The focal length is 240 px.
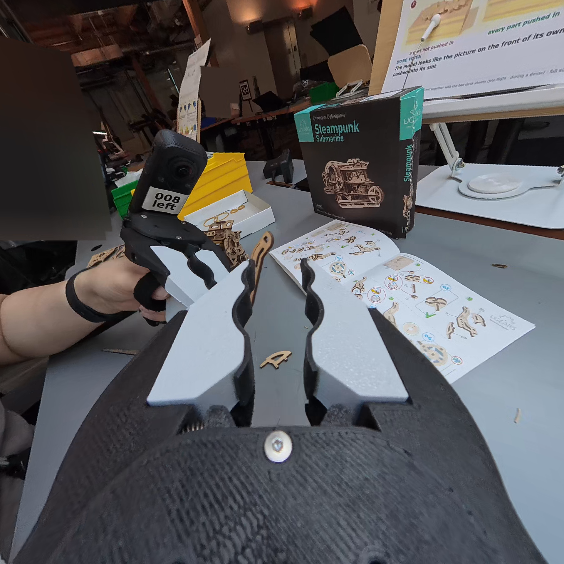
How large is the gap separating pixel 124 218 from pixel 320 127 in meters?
0.29

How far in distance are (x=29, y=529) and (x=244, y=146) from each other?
204.18 inches

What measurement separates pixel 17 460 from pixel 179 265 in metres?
0.28

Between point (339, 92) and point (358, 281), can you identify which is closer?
point (358, 281)

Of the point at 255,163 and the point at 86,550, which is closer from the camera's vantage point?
the point at 86,550

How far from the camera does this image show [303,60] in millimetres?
4998

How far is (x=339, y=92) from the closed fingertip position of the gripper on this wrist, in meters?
2.28

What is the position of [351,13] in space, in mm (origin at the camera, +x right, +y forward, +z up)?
(1148, 3892, 4409)

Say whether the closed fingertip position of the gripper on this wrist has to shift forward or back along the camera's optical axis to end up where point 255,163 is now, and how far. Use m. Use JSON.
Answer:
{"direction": "forward", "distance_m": 0.799}

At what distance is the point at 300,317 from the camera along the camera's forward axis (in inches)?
11.33

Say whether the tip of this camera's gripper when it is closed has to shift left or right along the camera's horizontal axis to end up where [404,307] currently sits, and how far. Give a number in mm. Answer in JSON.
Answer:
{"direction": "right", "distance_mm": 131}

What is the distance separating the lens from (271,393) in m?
0.23

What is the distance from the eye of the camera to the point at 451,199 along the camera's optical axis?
37.4cm

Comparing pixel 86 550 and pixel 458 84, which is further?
pixel 458 84

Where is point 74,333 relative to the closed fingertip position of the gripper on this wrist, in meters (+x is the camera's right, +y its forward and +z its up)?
(-0.293, 0.183, -0.086)

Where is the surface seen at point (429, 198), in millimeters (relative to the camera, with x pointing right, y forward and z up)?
(245, 393, 138)

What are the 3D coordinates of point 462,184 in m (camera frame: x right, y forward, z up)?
(0.297, 0.389, 0.161)

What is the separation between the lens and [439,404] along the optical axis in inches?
2.42

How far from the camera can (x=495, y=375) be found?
0.19 meters

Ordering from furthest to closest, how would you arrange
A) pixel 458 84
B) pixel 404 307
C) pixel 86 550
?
pixel 458 84 → pixel 404 307 → pixel 86 550

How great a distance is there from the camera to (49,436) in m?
0.26

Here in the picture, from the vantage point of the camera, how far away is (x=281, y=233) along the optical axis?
458 mm

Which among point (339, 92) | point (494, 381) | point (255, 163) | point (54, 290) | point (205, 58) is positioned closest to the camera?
point (494, 381)

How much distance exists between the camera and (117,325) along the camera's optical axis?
0.38 meters

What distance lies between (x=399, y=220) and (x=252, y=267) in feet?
0.90

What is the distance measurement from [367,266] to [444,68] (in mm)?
249

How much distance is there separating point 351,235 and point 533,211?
0.739ft
